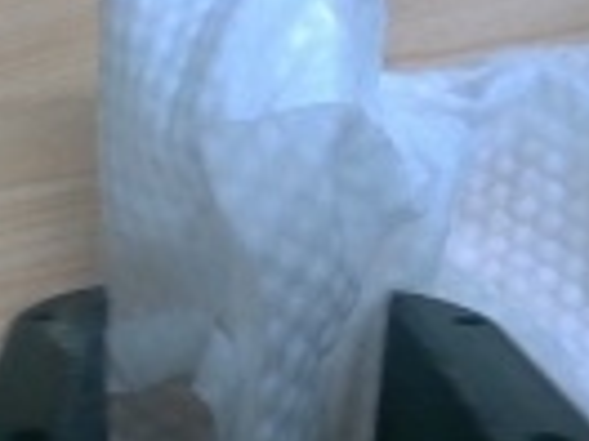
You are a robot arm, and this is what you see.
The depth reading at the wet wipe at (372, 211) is 9.5 cm.
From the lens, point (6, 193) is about 13.6 cm away.
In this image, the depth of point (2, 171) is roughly 13.9 cm.
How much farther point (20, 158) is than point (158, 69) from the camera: 3.9 cm.
